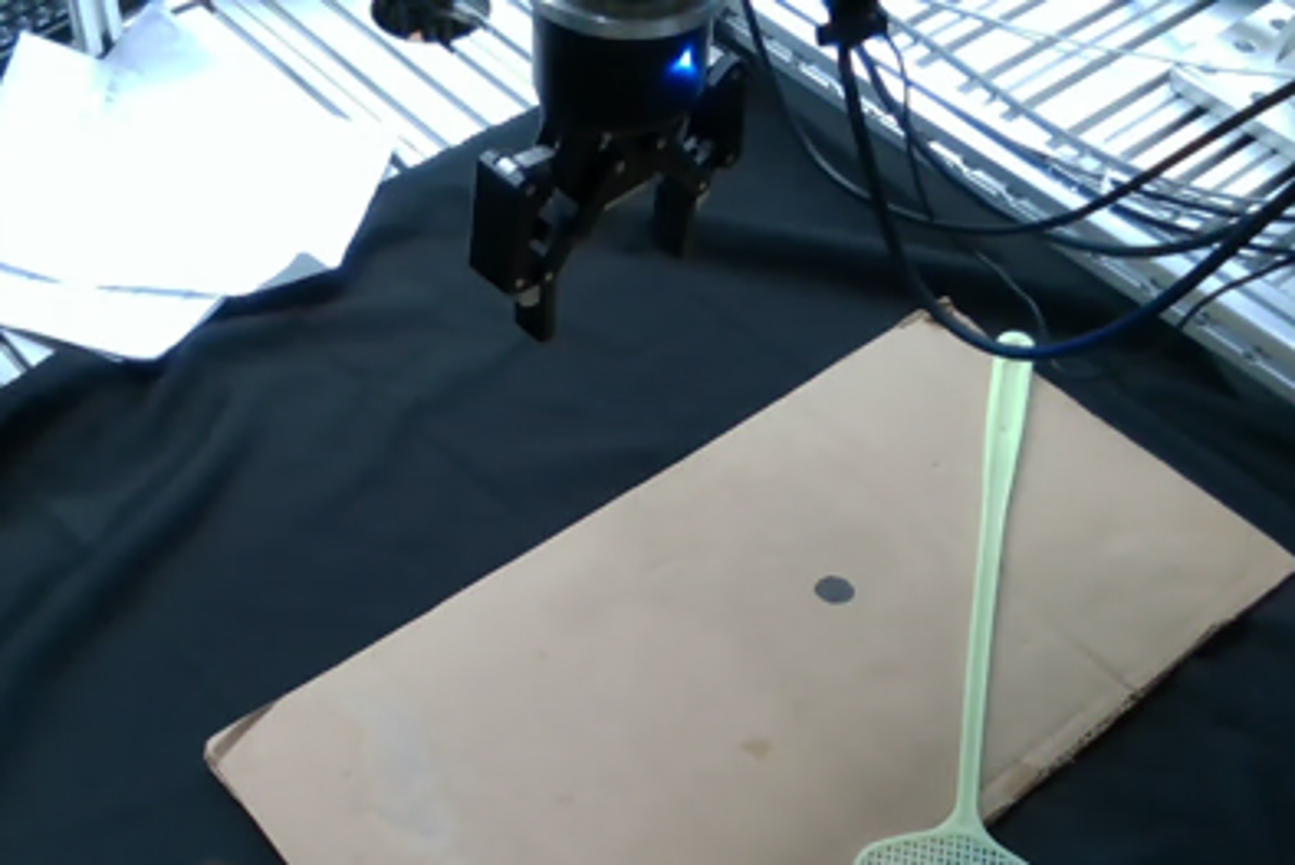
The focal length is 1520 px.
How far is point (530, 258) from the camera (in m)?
0.684
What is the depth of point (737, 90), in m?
0.701
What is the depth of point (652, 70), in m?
0.616
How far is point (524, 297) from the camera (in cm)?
70.4
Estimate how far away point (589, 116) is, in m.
0.633
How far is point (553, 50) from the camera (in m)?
0.622
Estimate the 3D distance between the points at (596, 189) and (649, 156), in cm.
3.8
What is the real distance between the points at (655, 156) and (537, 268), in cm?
7.3
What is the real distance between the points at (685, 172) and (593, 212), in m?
0.058
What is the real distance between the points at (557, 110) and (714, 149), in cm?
11.4
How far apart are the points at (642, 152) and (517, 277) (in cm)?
8.1
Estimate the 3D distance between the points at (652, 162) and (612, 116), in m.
0.067
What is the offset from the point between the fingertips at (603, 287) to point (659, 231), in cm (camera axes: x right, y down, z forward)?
2.8, -3.1, 1.3
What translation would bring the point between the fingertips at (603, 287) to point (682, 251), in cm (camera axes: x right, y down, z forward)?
3.9, -1.9, 0.7
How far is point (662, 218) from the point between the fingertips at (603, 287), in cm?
4.7
